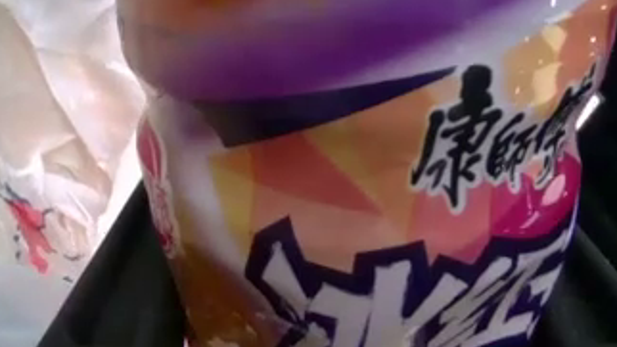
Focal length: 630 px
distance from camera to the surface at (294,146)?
~2.6in

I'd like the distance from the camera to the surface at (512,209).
~2.8in

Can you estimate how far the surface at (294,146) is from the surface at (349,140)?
~0.2in

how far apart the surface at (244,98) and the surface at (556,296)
~2.1in

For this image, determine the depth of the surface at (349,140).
~2.5in

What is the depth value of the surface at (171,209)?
~3.1in

